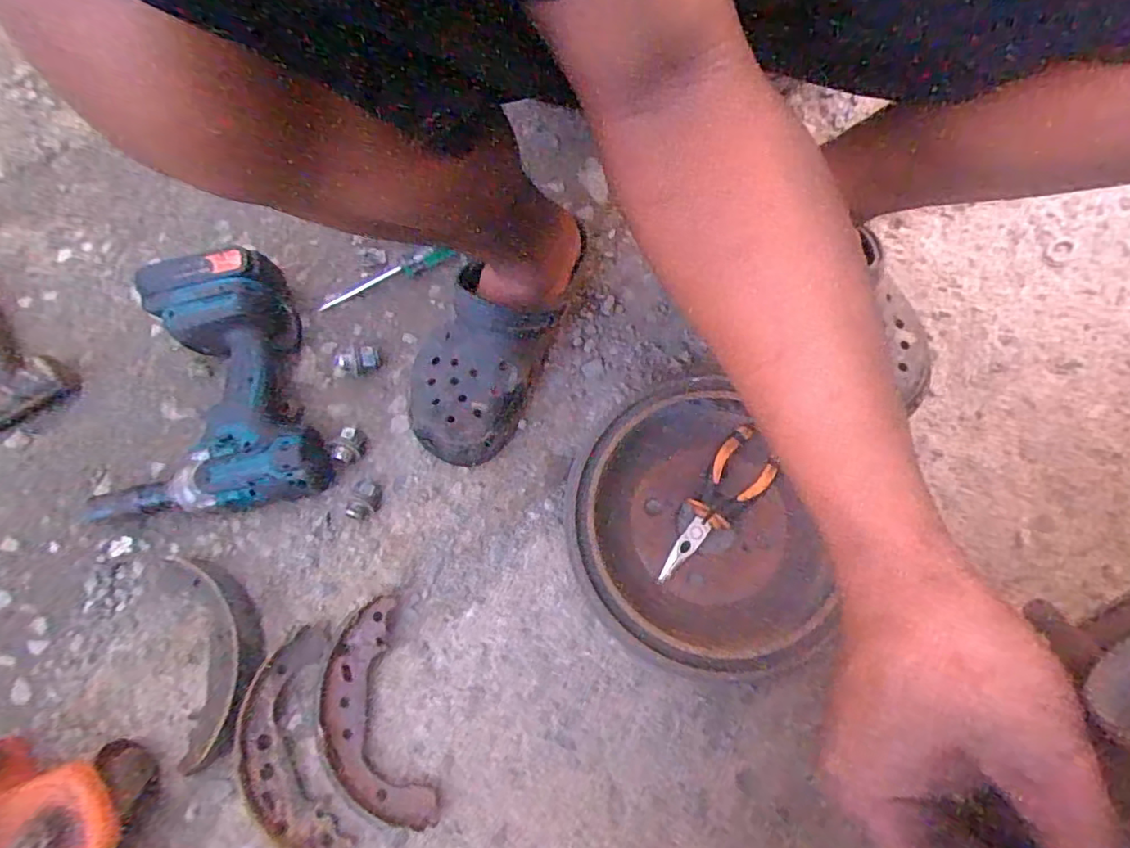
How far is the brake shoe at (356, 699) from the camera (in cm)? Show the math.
Edge pixels: (366, 603), (417, 831)
Real span across the view ≈ 18.9 cm
Span in the image = √((417 − 366)² + (831 − 603)²) = 234 px
Focal length ≈ 580 px
Distance = focal length × real span ÷ span in the image = 580 × 18.9 ÷ 234 = 46.8 cm
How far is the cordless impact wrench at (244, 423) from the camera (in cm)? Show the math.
Edge pixels: (211, 252), (211, 512)
Real span across the view ≈ 23.1 cm
Span in the image = 512 − 252 = 260 px
Distance = focal length × real span ÷ span in the image = 580 × 23.1 ÷ 260 = 51.5 cm
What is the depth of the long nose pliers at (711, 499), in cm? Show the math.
Edge pixels: (768, 458), (661, 583)
Real span across the view ≈ 14.1 cm
Span in the image = √((768 − 661)² + (583 − 458)²) = 165 px
Distance = focal length × real span ÷ span in the image = 580 × 14.1 ÷ 165 = 49.6 cm
